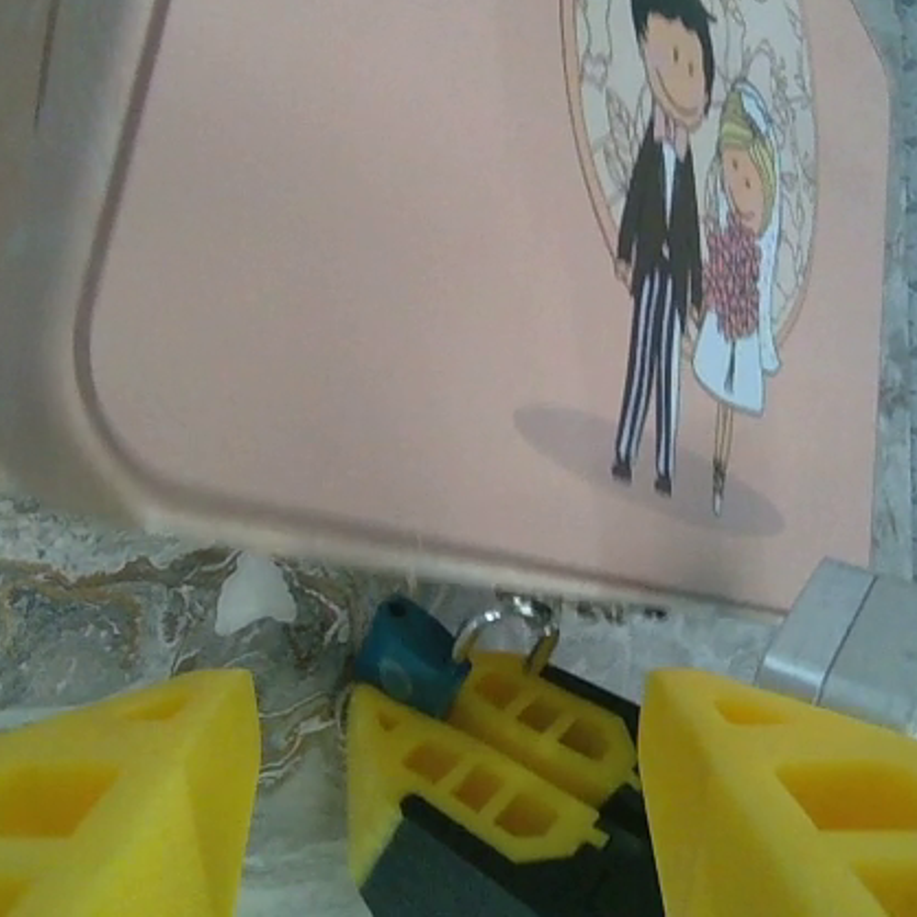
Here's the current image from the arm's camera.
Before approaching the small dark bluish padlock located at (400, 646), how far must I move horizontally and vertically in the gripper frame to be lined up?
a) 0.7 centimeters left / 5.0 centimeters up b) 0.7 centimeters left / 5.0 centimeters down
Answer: b)
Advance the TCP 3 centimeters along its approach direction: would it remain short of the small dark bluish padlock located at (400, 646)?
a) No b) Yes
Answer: b)
